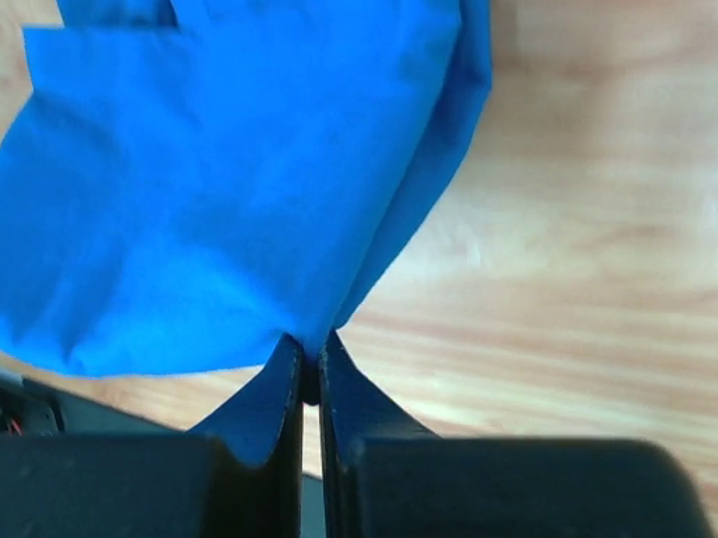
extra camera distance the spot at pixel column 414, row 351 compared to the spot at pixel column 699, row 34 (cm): 9.5
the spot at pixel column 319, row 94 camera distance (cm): 24.0
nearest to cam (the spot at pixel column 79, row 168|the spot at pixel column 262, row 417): spot at pixel column 262, row 417
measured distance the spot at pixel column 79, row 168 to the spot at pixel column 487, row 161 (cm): 20.3
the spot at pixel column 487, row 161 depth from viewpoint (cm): 24.4
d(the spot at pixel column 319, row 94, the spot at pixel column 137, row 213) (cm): 10.3
